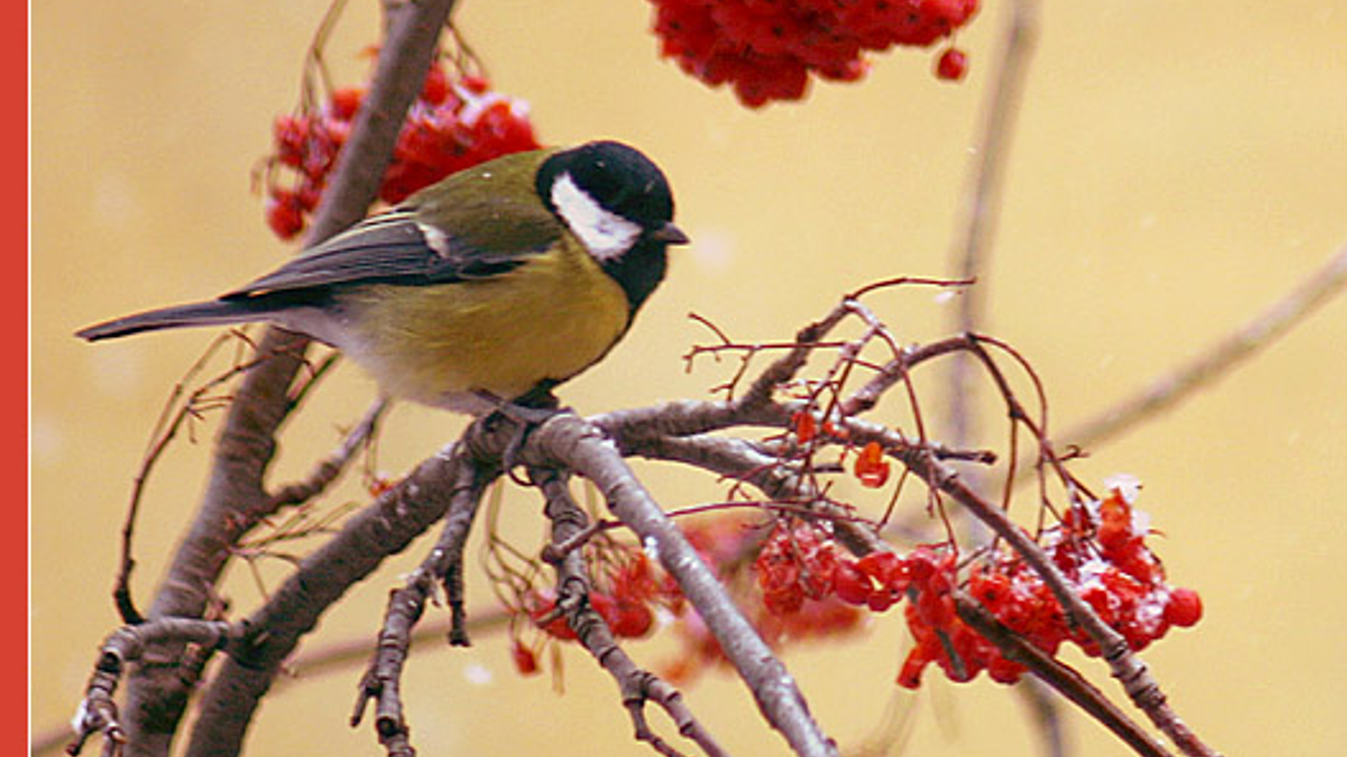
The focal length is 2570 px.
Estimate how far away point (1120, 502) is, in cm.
57.4
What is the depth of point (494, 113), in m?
0.741
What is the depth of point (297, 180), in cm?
75.9
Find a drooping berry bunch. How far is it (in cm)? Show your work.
Pixel: (992, 586)
Endpoints: (762, 586), (1192, 592)
Size in pixels = √((1192 - 762)² + (592 - 586)²) = 430 px
Real size ≈ 9.5 cm
Distance = focal length · real size / size in pixels = 2570 · 9.5 / 430 = 56.8 cm
